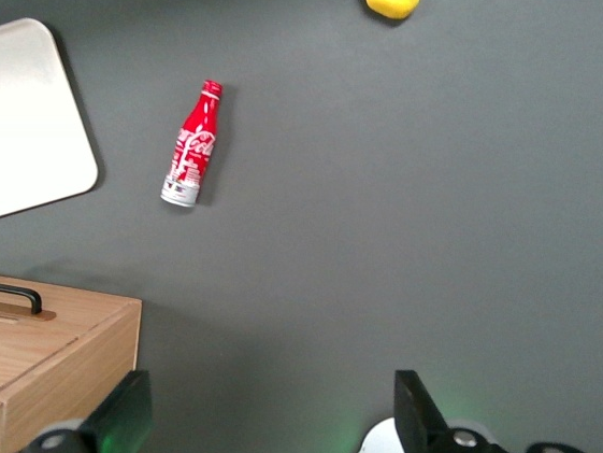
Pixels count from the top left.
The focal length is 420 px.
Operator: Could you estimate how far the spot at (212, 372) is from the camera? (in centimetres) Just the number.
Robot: 69.8
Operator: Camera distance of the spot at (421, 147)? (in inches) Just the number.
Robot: 25.5
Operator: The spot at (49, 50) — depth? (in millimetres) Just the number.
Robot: 629
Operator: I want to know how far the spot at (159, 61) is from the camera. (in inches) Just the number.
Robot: 24.9
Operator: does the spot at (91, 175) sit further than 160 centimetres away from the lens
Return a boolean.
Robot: False
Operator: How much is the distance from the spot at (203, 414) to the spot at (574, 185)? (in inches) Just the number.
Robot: 28.3
